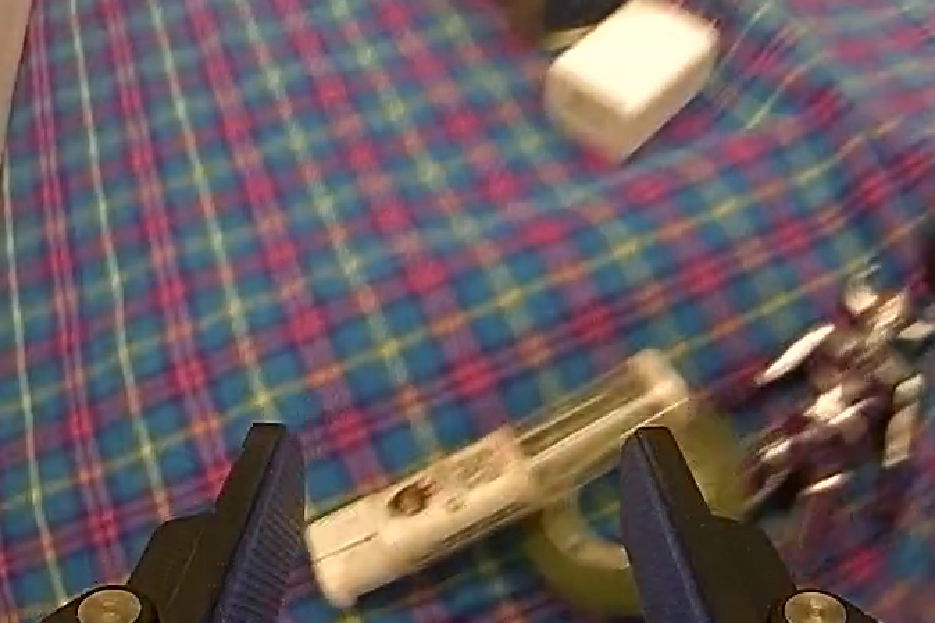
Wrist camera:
If the robot was trying to centre the white charger, did its aim overshoot to the right?
[a] yes
[b] no
=> b
If the photo is rotated 90 degrees clockwise, which ends up farther left: the greenish tape roll or the white charger?
[a] the greenish tape roll
[b] the white charger
=> a
Is the white charger closest to the right or left edge of the photo?
[a] left
[b] right
=> b
If y coordinates were measured upward from the bottom edge of the photo, which of the white charger or the greenish tape roll would have the larger y?
[a] the white charger
[b] the greenish tape roll
=> a
